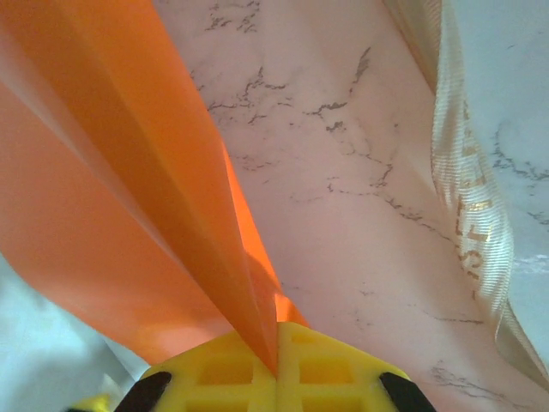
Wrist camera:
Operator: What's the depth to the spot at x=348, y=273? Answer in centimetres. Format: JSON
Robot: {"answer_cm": 14.7}
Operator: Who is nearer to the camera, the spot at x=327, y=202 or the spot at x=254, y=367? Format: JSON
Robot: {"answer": "spot at x=254, y=367"}
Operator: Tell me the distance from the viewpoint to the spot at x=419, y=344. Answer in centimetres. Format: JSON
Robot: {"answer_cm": 14.4}
